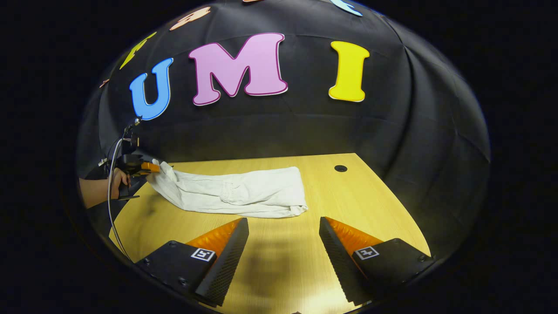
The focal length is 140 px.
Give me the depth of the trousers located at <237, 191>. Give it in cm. 46.3 centimeters
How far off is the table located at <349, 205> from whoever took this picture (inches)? 14.8 inches
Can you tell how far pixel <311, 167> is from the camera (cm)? 61.1 centimeters
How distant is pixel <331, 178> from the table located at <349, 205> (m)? 0.167 meters
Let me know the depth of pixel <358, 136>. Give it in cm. 62.4 centimeters
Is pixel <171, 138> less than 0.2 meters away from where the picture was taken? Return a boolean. false
